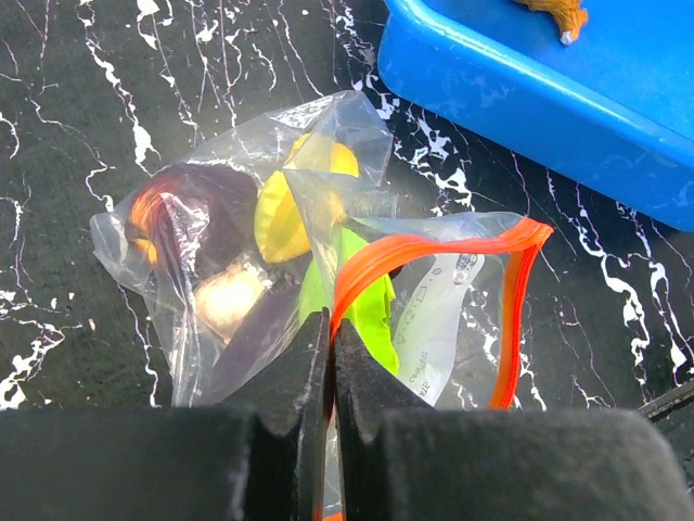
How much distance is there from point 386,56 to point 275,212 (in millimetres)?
141

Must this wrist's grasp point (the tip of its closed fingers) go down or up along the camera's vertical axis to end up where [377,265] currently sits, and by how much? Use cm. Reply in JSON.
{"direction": "up", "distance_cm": 1.9}

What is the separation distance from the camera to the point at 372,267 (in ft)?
0.465

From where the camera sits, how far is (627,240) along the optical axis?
0.423 metres

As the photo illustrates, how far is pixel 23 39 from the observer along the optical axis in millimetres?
326

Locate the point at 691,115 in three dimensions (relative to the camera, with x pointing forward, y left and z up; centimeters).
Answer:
(45.6, -33.3, 14.0)

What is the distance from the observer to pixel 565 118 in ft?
1.045

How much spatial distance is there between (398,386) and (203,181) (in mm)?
282

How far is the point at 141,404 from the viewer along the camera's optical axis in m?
0.315

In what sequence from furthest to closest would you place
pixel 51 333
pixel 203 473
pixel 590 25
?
pixel 590 25
pixel 51 333
pixel 203 473

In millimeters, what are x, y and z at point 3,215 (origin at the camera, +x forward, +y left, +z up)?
(310, 232, 30)

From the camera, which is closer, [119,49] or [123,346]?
[123,346]

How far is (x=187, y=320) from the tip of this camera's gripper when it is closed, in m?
0.202

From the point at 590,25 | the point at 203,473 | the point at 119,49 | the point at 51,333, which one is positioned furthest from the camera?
the point at 590,25

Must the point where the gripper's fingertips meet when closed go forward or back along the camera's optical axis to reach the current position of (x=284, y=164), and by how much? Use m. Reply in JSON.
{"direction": "forward", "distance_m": 0.194}

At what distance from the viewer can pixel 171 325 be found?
0.321m

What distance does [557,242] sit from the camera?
0.406 m

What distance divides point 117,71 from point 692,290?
523 millimetres

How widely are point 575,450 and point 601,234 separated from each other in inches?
17.36

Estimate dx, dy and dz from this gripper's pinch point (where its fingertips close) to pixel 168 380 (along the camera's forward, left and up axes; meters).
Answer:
(0.172, 0.119, -0.063)

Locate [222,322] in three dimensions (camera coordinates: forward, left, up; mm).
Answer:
(319, 85, -43)

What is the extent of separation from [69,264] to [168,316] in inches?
2.99

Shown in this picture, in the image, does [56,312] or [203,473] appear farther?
[56,312]

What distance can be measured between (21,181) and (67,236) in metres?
0.048

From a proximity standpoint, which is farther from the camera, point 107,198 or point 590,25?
point 590,25

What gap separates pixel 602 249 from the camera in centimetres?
41.6

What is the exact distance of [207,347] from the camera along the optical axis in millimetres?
319
